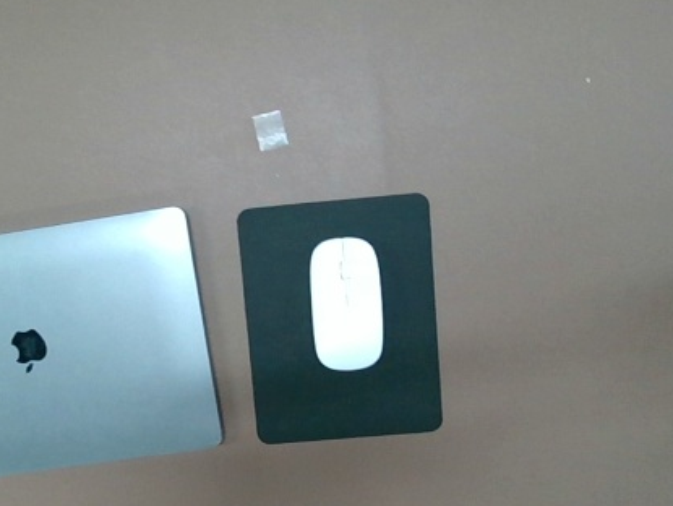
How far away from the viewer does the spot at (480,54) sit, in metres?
Somewhere near 0.543 metres.
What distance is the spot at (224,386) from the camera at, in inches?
Roughly 21.2 inches.
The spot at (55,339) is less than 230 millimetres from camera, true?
no
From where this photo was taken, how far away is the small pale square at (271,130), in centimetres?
Close to 53.4 centimetres.
